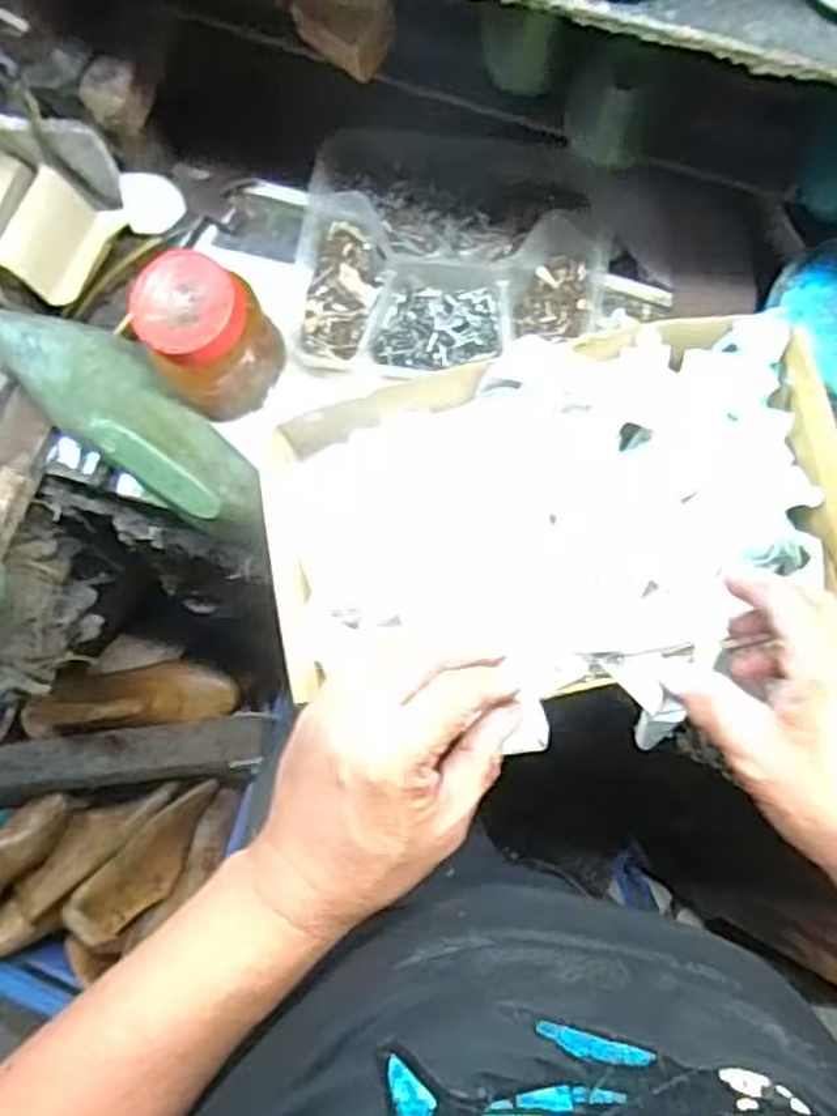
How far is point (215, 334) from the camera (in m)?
0.548
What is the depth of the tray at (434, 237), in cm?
62.8
